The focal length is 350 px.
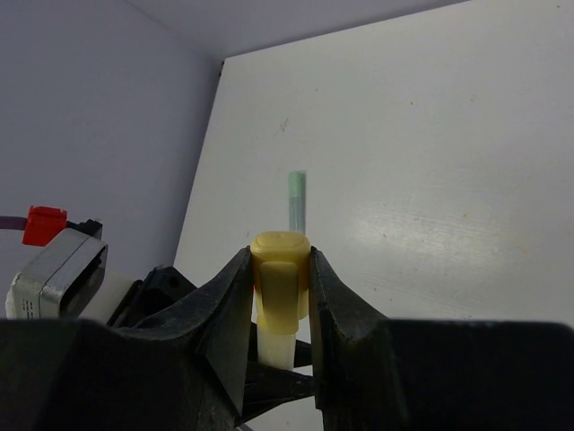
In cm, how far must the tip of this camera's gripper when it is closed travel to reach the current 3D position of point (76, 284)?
10.8

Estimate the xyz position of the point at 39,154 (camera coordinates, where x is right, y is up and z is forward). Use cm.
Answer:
(-46.2, 10.7, 63.1)

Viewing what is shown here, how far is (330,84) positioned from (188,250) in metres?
0.458

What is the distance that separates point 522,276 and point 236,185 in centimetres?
51.2

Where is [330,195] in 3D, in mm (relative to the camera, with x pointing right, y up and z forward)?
(58, 30, 566)

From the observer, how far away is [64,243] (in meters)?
0.177

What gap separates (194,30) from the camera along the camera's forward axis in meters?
0.751

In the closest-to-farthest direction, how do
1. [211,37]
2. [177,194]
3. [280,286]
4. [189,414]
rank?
[189,414] → [280,286] → [211,37] → [177,194]

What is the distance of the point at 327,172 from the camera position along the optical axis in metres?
0.577

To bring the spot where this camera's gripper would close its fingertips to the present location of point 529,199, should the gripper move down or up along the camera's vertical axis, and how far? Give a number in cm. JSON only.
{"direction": "up", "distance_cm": 3.4}

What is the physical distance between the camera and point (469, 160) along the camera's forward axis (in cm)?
44.1

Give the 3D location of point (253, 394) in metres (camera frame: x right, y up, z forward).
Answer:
(-0.027, -0.117, 0.228)

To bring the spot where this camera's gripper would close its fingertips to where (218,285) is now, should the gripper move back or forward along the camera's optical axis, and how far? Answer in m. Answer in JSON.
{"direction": "back", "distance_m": 0.047}

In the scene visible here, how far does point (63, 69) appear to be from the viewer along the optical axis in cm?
64.2

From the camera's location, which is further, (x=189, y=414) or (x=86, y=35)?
(x=86, y=35)

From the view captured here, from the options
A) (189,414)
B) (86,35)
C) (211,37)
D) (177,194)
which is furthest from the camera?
(177,194)

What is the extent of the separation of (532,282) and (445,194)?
13.9 centimetres

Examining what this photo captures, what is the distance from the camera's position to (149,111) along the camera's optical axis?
769 mm

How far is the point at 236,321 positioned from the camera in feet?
0.327

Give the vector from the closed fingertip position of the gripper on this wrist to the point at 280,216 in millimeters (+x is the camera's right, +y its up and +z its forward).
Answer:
(-20, 13, 476)

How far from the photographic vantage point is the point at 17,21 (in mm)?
587

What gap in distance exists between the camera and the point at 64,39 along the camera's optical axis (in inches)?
25.06

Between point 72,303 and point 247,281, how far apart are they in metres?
0.115

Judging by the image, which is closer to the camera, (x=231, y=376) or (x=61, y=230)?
(x=231, y=376)

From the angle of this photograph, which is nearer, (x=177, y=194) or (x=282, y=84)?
(x=282, y=84)

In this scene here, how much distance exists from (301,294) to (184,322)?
0.241 feet

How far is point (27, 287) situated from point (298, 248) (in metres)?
0.125
